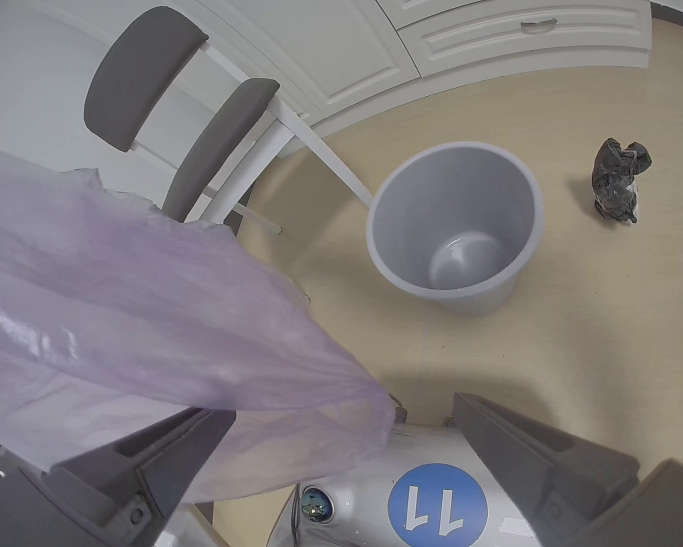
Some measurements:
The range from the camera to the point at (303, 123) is 13.7 inches.
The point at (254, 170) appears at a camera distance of 14.5 inches.
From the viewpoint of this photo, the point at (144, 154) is 20.9 inches away.
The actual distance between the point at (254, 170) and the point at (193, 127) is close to 35.0 inches.
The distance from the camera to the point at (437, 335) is 17.9 inches.
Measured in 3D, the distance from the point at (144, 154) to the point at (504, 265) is 38.2 inches.
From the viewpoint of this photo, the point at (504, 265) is 16.1 inches away.
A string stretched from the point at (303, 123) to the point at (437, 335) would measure 18.3 inches.
